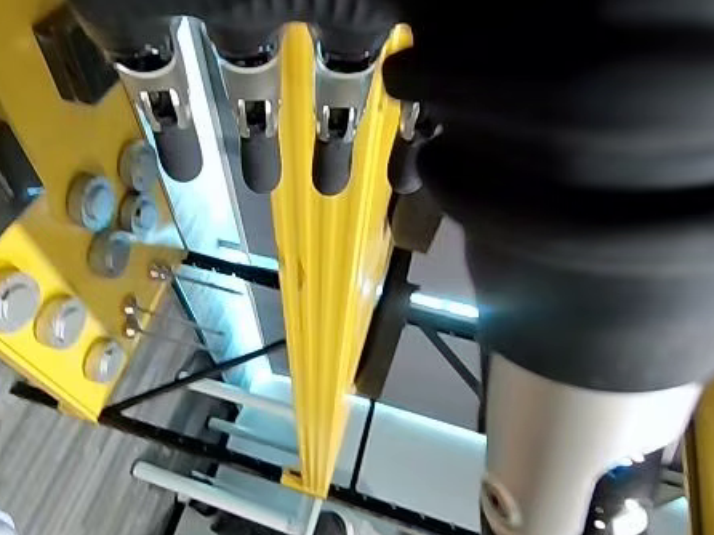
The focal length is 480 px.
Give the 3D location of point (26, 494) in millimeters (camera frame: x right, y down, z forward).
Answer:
(-722, 493, 977)

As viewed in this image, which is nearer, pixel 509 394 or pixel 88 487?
pixel 509 394

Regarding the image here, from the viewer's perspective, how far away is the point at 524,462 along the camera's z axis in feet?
0.336

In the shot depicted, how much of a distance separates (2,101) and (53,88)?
7.5 cm

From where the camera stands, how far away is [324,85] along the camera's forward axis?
5.07 inches

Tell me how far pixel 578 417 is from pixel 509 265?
0.032 m

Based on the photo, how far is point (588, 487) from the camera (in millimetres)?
99

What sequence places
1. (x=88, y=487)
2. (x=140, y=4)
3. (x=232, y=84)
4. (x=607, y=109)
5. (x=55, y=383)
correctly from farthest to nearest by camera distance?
1. (x=88, y=487)
2. (x=55, y=383)
3. (x=232, y=84)
4. (x=140, y=4)
5. (x=607, y=109)

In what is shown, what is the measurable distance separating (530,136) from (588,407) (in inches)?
1.88

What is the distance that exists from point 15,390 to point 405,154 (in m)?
1.059

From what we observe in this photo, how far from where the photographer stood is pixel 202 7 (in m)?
0.082

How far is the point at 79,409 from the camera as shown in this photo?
30.80 inches

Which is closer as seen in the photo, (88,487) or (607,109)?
(607,109)

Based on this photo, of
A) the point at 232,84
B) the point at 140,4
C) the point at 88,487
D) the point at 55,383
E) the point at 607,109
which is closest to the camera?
the point at 607,109

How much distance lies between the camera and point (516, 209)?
0.068m

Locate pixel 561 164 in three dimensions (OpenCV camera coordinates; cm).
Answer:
(2.5, -1.3, 6.4)

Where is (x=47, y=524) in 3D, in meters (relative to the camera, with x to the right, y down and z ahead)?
(-0.737, 0.610, 1.064)

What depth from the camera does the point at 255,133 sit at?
0.497 ft

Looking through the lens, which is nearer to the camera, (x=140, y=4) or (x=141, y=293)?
(x=140, y=4)

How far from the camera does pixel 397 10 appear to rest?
0.069m

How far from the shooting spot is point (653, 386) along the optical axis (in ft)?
0.256

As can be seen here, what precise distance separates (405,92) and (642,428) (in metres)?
0.069

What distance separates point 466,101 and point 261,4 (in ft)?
0.125
